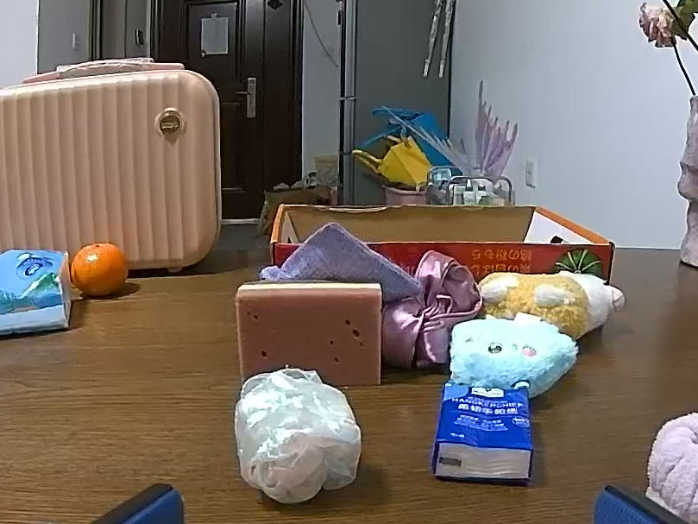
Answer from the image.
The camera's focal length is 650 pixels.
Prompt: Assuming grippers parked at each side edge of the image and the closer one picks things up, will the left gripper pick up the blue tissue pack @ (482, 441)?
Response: No

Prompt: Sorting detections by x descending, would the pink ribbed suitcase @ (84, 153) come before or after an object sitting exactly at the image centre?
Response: After

